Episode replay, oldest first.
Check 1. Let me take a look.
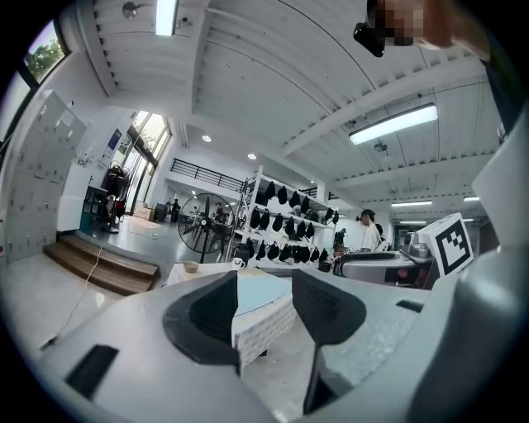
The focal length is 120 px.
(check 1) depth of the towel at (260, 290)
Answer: It's roughly 2.3 feet from the lens.
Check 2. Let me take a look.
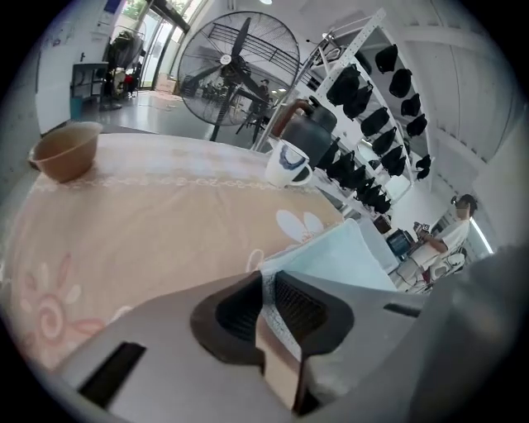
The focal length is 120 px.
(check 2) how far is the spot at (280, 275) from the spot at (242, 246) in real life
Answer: 0.2 feet or so.
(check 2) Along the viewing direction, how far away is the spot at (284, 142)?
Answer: The depth is 0.9 feet.
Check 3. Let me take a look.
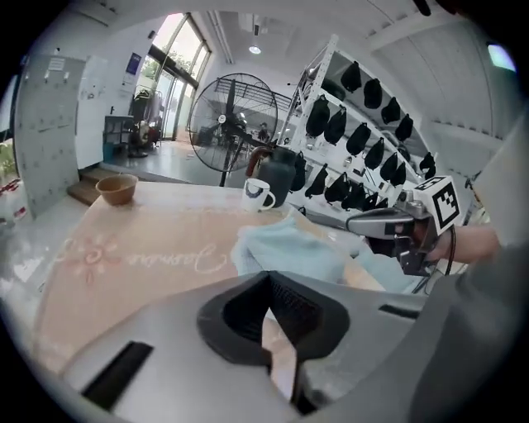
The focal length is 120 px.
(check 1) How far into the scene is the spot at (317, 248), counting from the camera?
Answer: 7.2 feet from the camera.
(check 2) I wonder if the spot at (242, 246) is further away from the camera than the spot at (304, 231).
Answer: No.
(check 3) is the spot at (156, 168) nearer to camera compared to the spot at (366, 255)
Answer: No.
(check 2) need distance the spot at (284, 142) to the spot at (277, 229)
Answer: 0.7 feet or so.
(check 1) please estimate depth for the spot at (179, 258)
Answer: I'd estimate 6.3 feet.
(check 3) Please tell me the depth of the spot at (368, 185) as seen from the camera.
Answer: Around 3.1 feet.
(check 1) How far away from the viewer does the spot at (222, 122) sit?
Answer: That's 6.3 feet.
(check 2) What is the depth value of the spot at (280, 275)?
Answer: I'd say 0.3 feet.
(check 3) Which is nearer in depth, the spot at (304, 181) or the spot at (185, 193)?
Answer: That would be the spot at (185, 193).
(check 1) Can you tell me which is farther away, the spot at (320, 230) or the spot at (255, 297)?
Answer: The spot at (320, 230), I'd say.
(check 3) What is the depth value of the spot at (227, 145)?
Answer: It's roughly 3.1 feet from the lens.
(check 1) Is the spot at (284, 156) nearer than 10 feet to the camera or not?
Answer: Yes.
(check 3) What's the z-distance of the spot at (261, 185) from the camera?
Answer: About 1.2 feet from the camera.
